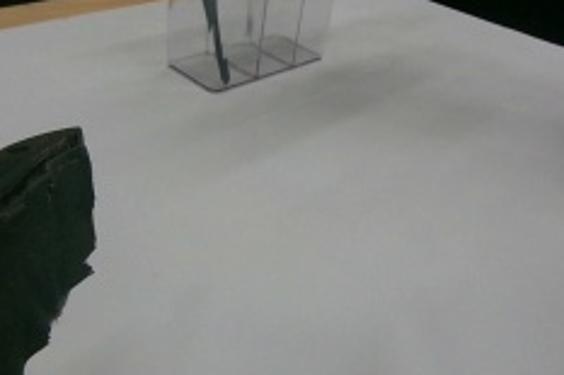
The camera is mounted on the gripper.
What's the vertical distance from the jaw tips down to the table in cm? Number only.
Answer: 11.8
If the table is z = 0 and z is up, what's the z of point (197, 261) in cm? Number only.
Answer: 0.0
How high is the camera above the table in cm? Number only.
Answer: 18.1
